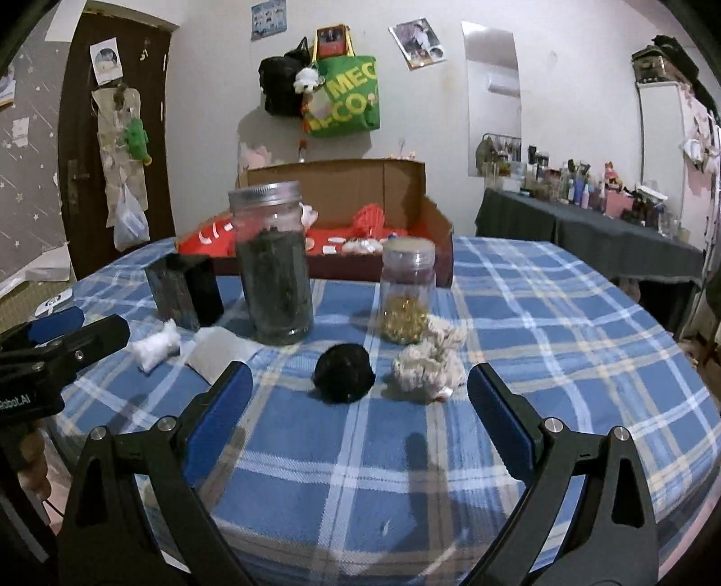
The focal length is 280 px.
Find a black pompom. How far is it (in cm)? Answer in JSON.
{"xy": [344, 377], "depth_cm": 15.7}
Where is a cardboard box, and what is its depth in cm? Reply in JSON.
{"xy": [336, 188], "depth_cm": 51.8}
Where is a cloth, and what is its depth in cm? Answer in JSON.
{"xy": [381, 489], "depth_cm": 10.9}
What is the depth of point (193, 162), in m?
1.322
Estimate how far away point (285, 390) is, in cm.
17.5
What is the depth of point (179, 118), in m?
1.199
